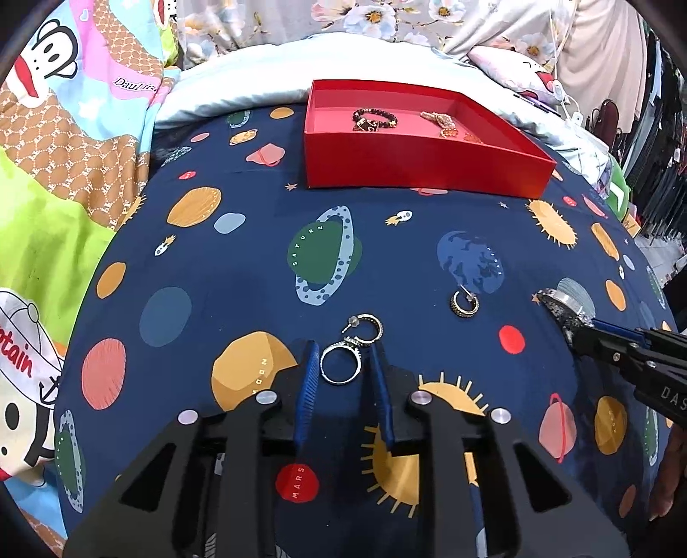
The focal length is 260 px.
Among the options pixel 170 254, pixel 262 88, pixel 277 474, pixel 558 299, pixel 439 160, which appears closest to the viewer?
pixel 277 474

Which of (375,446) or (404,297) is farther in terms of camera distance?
(404,297)

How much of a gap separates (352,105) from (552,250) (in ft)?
1.100

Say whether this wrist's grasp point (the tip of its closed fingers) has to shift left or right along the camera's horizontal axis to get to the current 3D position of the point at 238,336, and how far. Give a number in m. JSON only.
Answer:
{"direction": "left", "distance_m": 0.055}

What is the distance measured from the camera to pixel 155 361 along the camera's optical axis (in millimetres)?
116

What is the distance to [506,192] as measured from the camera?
0.212 m

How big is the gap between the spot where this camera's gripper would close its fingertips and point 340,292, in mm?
33

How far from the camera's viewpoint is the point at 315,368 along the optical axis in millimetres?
107

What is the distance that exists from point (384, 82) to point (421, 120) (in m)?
0.083

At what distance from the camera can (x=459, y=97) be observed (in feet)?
1.062

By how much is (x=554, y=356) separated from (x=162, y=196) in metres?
0.353

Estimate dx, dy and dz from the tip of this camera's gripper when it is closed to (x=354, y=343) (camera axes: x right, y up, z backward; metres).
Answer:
(0.006, 0.002, 0.000)

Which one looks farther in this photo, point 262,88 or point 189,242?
point 262,88

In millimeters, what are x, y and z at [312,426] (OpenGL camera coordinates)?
(-14, -67, -105)

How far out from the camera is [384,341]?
132mm

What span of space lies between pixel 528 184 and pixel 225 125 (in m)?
0.398

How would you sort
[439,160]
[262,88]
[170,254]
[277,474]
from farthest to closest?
[262,88], [439,160], [170,254], [277,474]

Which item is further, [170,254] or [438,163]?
[438,163]

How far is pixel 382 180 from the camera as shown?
0.658 ft

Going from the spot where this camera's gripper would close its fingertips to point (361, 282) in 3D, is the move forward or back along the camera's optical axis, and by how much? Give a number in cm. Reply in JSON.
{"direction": "forward", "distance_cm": 2.4}

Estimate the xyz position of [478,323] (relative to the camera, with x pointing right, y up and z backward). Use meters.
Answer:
(0.079, -0.026, -0.139)

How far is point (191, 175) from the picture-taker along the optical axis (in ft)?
0.752

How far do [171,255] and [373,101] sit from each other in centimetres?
35.3

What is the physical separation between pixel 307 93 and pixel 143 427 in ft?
1.414

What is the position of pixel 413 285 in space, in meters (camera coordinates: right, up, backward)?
(0.041, -0.004, -0.153)

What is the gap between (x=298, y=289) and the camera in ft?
0.490

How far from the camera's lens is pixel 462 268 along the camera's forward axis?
16.3 centimetres
